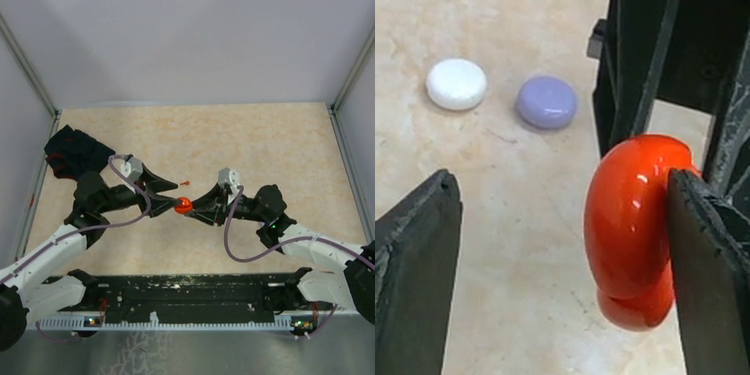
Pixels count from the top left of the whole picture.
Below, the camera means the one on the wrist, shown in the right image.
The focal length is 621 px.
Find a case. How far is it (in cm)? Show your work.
Position in the image: (635, 230)
Endpoints: (617, 324), (650, 134)
Size in the image = √((650 - 617)² + (324 - 134)²) = 193 px
Real size ≈ 4.9 cm
Distance = focal length · real size / size in the image = 621 · 4.9 / 193 = 15.8 cm
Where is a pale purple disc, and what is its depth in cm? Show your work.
Position in the image: (546, 101)
Endpoints: (516, 103), (576, 103)
Size in the image = 576 - 516 = 60 px
Real size ≈ 4.9 cm
Distance = focal length · real size / size in the image = 621 · 4.9 / 60 = 50.7 cm
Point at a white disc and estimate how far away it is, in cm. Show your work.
Position in the image: (456, 84)
Endpoints: (424, 85), (486, 85)
Size in the image = 486 - 424 = 62 px
Real size ≈ 4.9 cm
Distance = focal length · real size / size in the image = 621 · 4.9 / 62 = 49.1 cm
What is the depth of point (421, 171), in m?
0.455
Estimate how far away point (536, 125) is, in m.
0.503
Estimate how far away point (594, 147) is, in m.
0.501
